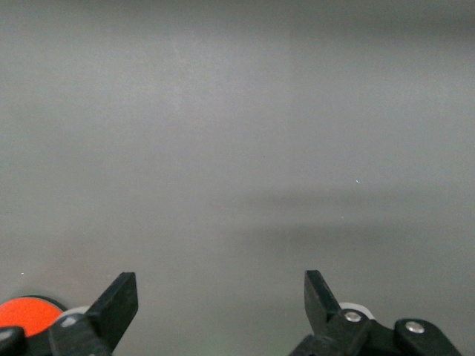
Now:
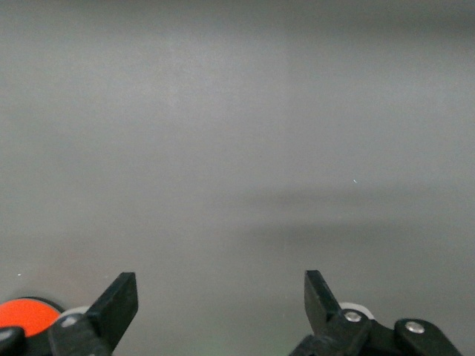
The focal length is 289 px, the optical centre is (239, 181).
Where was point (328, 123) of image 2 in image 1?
[331, 124]
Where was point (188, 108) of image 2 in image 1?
[192, 108]
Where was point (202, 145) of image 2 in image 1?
[206, 145]
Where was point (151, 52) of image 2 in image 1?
[155, 52]
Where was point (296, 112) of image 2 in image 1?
[299, 113]
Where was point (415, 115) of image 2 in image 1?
[417, 116]
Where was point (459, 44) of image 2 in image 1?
[462, 46]
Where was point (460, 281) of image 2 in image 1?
[461, 282]
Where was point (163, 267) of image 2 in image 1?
[166, 266]
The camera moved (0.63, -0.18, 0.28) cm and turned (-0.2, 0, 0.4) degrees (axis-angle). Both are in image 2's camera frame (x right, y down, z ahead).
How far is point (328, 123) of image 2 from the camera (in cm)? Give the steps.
In image 1: (331, 124)
Lens distortion: small
Without the rotation = (331, 124) rotated by (0.2, 0, -0.4) degrees = (331, 122)
Shift in x = 331 - 328 = 3 px, too small to triangulate
Depth by eye ~ 54.1 cm
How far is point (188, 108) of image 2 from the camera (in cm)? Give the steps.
In image 1: (192, 108)
Lens distortion: small
Without the rotation = (192, 108) rotated by (0.2, 0, -0.4) degrees = (191, 107)
Shift in x = 191 - 188 = 3 px, too small to triangulate
Depth by eye ~ 53.5 cm
